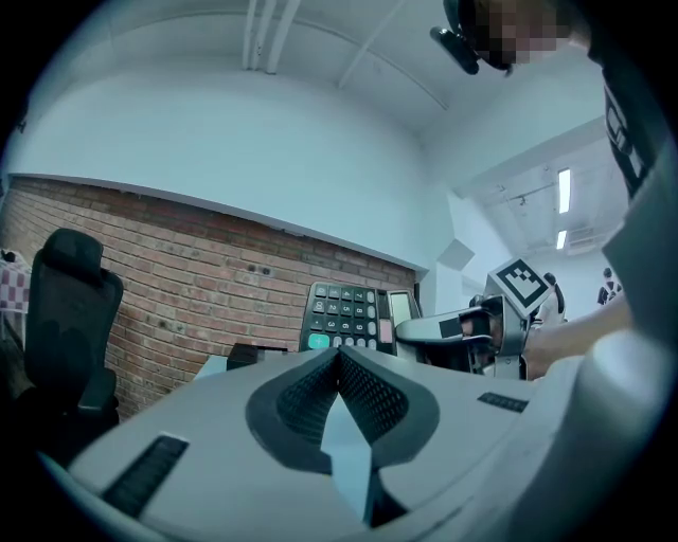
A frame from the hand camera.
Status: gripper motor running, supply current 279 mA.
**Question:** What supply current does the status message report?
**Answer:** The reported supply current is 279 mA.

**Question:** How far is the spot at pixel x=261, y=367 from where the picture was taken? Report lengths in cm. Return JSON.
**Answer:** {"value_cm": 7.2}

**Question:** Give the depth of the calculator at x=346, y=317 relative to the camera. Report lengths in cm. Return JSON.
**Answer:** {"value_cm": 19.4}

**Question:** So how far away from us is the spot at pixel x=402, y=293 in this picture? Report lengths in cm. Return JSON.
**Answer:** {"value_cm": 22.4}

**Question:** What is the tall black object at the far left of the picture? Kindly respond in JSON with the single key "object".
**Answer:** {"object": "office chair"}

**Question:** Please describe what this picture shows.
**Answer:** A wide-angle view from a gripper shows its dark textured fingers in the foreground, a second gripper device bearing a square black-and-white marker beside a calculator, an office chair on the left, and a brick wall behind.

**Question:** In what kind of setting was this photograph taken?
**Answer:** It was taken indoors, in a room with white upper walls and exposed brick below.

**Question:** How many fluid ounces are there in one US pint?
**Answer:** 16 US fluid ounces

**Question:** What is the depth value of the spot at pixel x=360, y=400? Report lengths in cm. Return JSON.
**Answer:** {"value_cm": 7.5}

